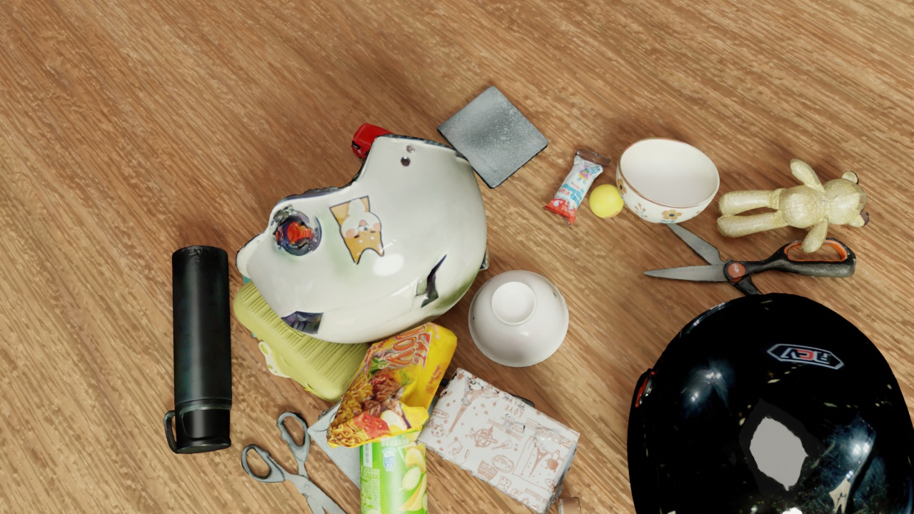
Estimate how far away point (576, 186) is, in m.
0.792
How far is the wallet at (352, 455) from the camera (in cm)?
71.6
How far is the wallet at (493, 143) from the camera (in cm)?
85.4
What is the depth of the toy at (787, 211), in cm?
73.2
